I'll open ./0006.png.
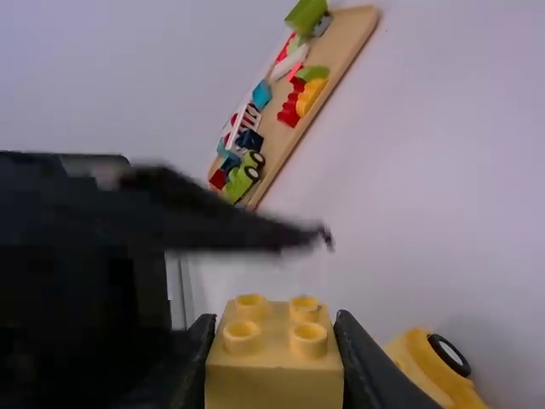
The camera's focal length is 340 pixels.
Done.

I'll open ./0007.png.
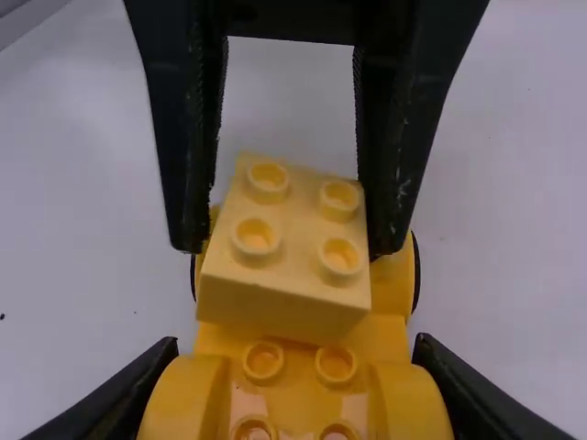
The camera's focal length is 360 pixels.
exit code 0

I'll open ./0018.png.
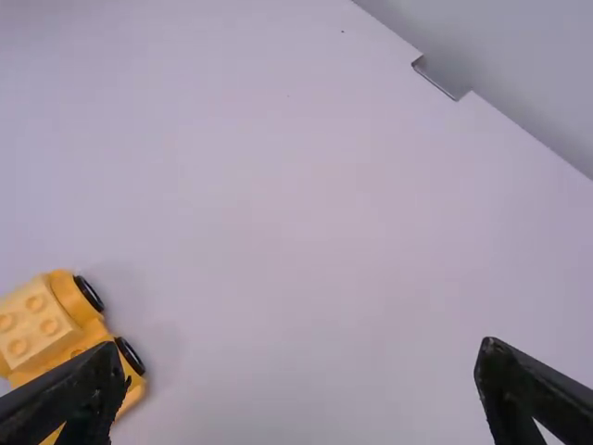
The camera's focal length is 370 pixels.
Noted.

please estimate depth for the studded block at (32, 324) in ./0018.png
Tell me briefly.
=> I'd estimate 189 mm.
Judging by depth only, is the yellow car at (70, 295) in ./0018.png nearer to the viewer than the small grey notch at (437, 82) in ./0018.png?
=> Yes
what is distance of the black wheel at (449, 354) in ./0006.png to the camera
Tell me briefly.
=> Close to 184 mm.
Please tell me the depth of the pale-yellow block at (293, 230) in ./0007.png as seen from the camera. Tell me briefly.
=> Roughly 76 mm.
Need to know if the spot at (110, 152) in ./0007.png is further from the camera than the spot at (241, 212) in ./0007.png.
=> Yes
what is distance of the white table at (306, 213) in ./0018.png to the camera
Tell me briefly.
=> It's roughly 287 mm from the lens.
